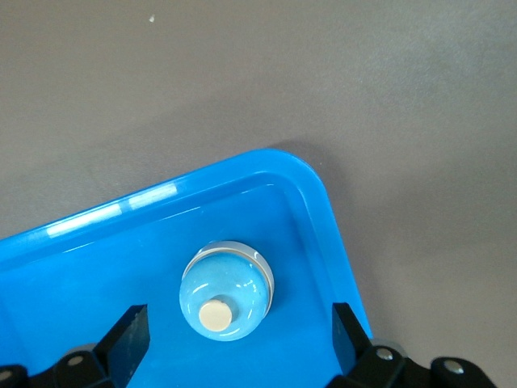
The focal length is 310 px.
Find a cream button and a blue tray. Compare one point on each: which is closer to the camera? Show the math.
Cream button: pixel (214, 313), depth ≈ 18.5 cm
Blue tray: pixel (74, 271), depth ≈ 23.9 cm
Comparison: 18.5 < 23.9
Answer: cream button
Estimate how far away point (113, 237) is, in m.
0.230
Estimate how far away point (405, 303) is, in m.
0.217
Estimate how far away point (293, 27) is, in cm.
19.4
